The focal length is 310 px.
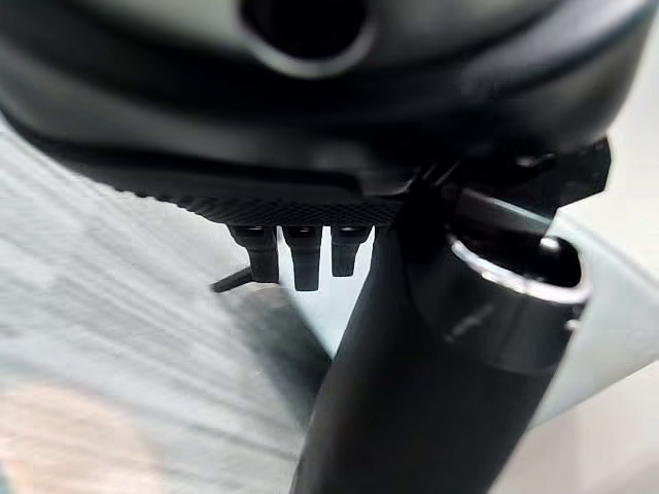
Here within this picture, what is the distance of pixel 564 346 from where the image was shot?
2.12 inches

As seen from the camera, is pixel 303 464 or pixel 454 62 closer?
pixel 454 62

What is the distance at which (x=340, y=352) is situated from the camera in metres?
0.076

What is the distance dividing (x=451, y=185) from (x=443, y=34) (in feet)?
0.081

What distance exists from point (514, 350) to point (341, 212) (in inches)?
2.03

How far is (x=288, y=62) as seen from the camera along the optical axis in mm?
44

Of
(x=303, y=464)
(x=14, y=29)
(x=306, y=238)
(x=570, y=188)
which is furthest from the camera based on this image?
(x=306, y=238)

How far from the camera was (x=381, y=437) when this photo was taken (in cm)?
6.3

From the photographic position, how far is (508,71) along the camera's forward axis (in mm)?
45

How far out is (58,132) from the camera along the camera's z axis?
5.1 centimetres

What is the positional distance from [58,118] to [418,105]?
0.056 meters

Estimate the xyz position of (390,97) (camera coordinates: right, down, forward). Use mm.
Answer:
(7, -24, 47)

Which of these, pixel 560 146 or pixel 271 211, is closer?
pixel 560 146

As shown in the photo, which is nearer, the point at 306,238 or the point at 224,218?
the point at 224,218

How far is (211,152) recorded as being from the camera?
5.4cm

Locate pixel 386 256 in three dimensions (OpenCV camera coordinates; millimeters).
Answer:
(9, 0, 63)

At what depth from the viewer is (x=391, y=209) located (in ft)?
0.258

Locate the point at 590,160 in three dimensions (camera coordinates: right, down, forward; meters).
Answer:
(0.046, -0.019, 0.059)

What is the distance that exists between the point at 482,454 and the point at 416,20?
0.233ft

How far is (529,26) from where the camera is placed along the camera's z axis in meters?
0.040

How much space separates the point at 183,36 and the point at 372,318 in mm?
54

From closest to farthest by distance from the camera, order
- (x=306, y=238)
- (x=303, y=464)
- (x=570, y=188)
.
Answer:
(x=570, y=188) → (x=303, y=464) → (x=306, y=238)
